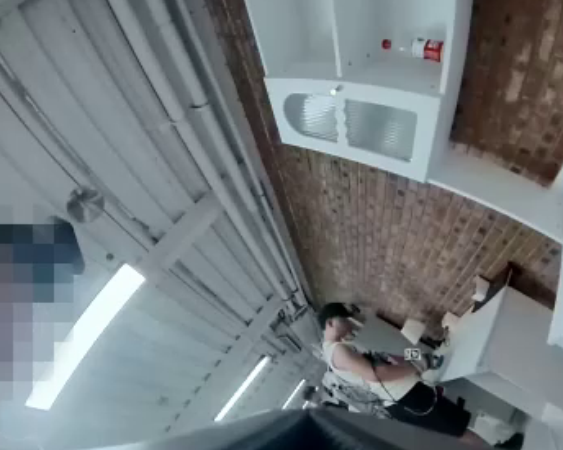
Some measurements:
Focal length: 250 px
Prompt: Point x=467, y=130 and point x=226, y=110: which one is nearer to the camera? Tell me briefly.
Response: Closer: point x=467, y=130

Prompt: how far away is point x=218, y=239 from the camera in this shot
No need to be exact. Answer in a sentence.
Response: The camera is 263 cm from point x=218, y=239.

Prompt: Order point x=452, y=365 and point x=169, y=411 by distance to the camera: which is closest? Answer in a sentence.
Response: Point x=452, y=365 is nearer the lens.

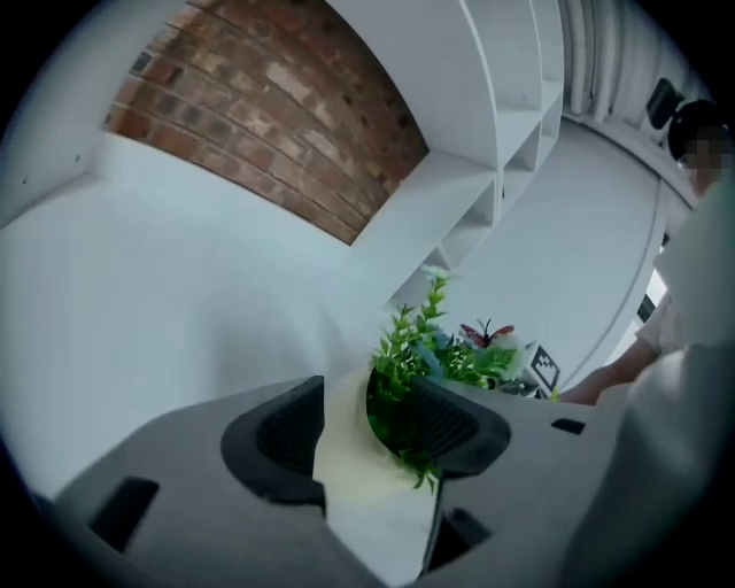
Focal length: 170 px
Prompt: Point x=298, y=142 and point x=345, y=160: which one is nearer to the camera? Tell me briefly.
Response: Closer: point x=298, y=142

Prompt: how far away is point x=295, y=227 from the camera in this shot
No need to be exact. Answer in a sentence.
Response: The camera is 40 cm from point x=295, y=227.

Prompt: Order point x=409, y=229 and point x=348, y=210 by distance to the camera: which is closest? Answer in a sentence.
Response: Point x=409, y=229 is nearer the lens.

